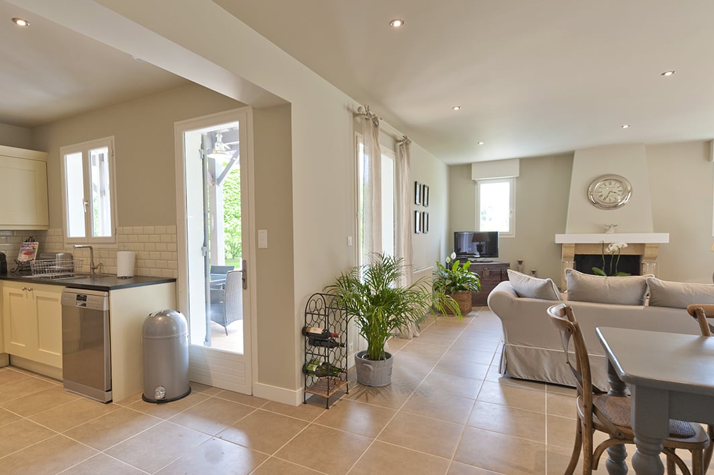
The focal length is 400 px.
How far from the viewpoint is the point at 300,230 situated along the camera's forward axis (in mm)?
2975

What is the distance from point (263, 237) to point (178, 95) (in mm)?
1467

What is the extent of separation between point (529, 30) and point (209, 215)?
9.09 feet

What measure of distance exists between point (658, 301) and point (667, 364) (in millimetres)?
2064

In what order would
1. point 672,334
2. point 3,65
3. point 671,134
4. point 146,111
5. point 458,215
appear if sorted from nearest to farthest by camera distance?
point 672,334 → point 3,65 → point 146,111 → point 671,134 → point 458,215

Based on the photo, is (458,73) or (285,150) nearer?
(285,150)

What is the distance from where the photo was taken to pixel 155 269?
342 centimetres

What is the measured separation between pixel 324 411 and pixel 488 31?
280 cm

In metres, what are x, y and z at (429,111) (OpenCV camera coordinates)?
(0.75, -1.36, 4.51)

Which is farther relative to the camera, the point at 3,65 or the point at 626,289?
the point at 626,289

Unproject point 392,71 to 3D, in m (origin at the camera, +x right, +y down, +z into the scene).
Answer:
(0.25, -1.32, 3.28)

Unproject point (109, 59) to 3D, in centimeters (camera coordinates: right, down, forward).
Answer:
(-175, -125, 265)

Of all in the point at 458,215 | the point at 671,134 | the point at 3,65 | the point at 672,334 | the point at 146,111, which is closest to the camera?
the point at 672,334

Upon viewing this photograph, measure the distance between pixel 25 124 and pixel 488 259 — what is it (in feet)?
23.8

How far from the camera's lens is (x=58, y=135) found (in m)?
4.00

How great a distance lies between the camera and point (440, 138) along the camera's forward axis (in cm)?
594

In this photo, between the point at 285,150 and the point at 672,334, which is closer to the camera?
the point at 672,334

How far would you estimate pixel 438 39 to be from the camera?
2.79 metres

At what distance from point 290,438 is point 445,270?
4.50 m

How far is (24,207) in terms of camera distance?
12.9 feet

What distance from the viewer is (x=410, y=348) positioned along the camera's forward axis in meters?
4.49

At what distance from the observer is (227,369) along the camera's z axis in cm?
315

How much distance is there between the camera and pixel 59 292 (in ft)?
10.1
